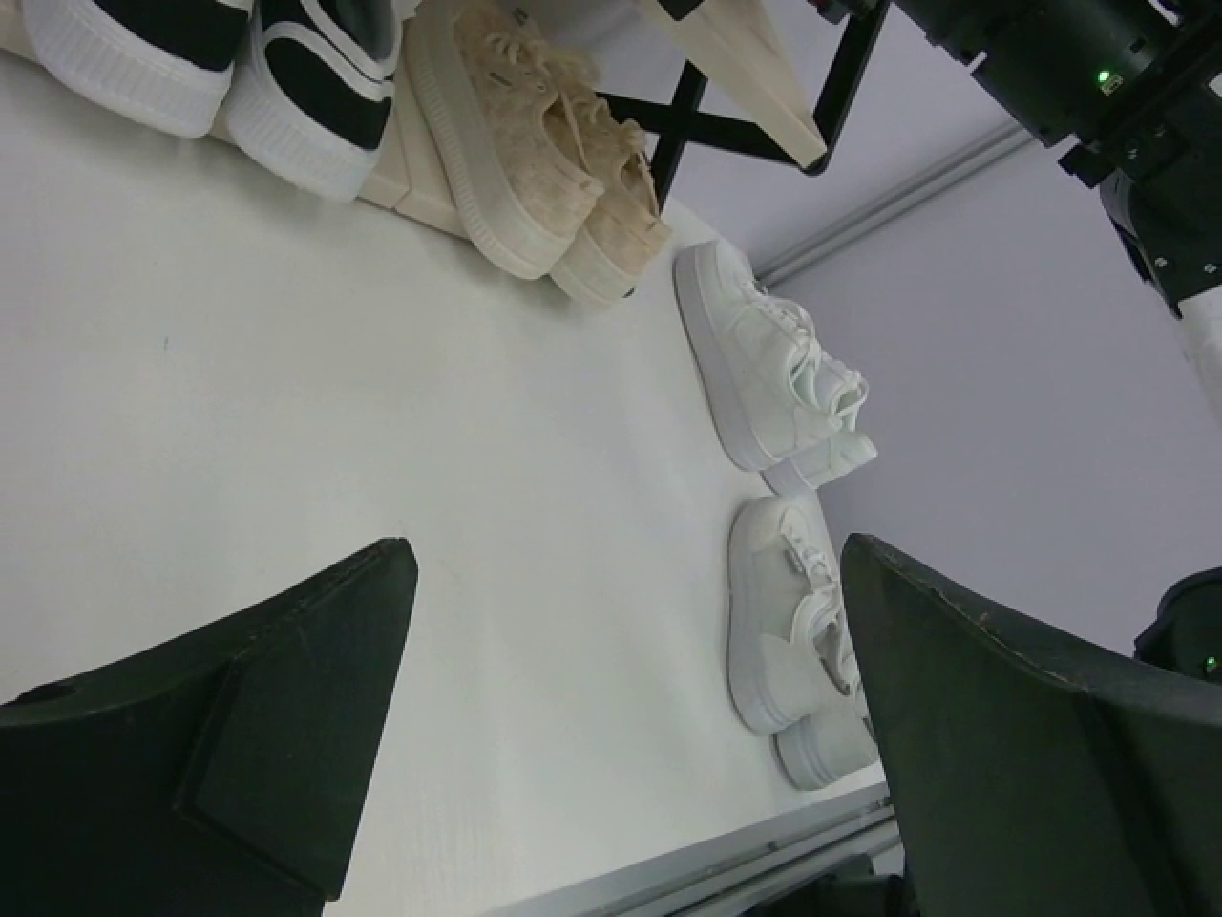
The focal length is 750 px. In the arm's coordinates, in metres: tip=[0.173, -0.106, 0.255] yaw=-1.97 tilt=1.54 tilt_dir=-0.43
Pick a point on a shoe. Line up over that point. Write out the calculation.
Shoe: at (146, 58)
Spot straight below the gripper: (135, 767)
Offset right in the image ≈ -0.125 m
Offset up in the image ≈ 0.248 m
Image right, in the arm's axes = (cos(yaw), sin(yaw)) = (cos(-1.97), sin(-1.97)) = (-0.389, -0.921)
Image up, in the arm's axes = (-sin(yaw), cos(yaw)) = (0.921, -0.389)
Move = offset right · image right + offset up · image up = -0.125 · (-0.389, -0.921) + 0.248 · (0.921, -0.389) = (0.277, 0.019) m
Goal = tip + move = (0.173, -0.106) + (0.277, 0.019) = (0.450, -0.087) m
Length of the move = √(0.277² + 0.019²) = 0.278 m
Lined up to begin with (within 0.02 m)? 0.278 ≥ 0.02, so no
